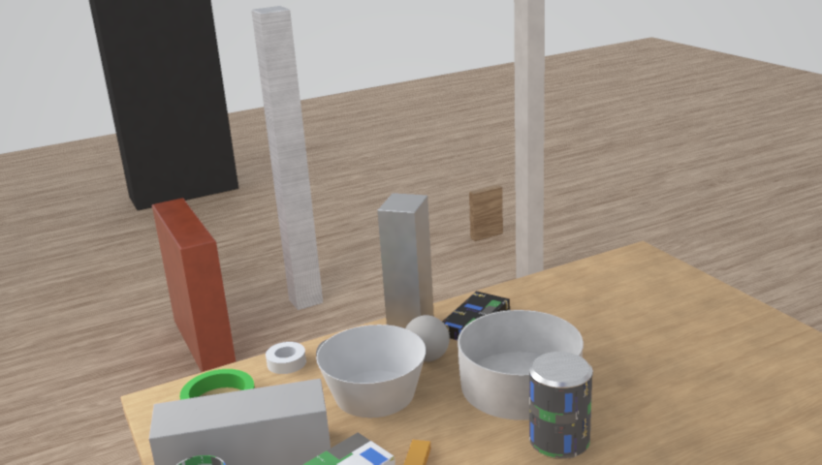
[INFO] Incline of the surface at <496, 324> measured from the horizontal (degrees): 89°
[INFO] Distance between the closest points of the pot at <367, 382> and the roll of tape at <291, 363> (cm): 6.9 cm
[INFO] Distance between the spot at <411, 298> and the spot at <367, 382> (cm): 14.3 cm
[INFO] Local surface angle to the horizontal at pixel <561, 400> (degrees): 90°
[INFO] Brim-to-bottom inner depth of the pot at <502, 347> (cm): 6.7 cm
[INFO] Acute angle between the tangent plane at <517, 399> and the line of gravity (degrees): 2°
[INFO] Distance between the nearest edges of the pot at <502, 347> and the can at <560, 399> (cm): 1.2 cm
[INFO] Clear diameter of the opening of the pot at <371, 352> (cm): 14.4 cm
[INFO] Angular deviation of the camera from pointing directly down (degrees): 66°
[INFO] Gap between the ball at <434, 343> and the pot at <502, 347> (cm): 3.2 cm
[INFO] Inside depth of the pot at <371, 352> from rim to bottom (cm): 6.4 cm
